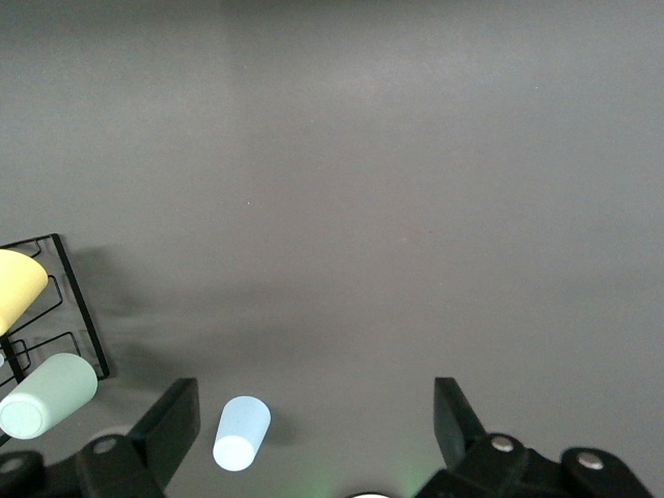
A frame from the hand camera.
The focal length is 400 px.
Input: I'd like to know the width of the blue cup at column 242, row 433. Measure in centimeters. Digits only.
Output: 6.9
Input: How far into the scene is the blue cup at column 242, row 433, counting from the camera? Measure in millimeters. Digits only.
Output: 554
